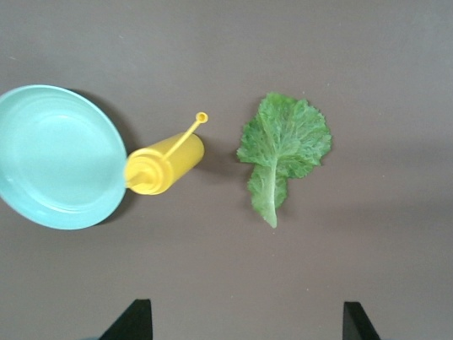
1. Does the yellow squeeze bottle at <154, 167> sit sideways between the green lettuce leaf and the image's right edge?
no
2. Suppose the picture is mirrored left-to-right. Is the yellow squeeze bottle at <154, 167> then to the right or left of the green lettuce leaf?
right
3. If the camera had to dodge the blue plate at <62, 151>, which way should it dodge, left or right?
right
